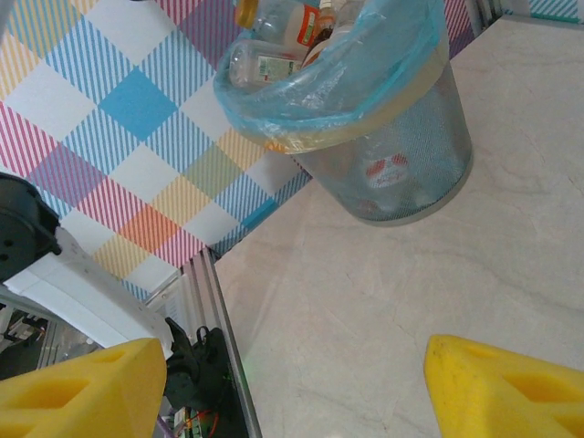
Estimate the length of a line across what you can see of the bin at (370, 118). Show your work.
Actual span ≈ 26.5 cm
Opposite edges: (250, 139), (458, 97)
Span in pixels = √((458 - 250)² + (139 - 97)²) = 212 px
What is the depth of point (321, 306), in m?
0.522
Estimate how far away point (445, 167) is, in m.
0.464
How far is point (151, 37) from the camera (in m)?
0.532
